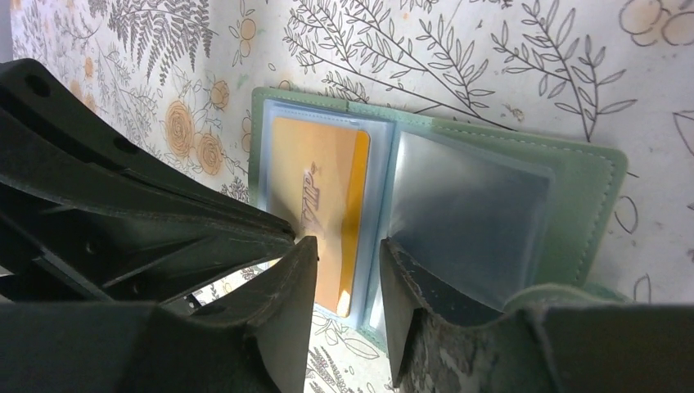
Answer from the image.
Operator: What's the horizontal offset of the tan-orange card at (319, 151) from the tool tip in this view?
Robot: left 13 mm
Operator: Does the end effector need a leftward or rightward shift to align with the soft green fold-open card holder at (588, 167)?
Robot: right
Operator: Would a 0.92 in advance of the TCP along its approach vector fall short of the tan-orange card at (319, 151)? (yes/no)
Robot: yes
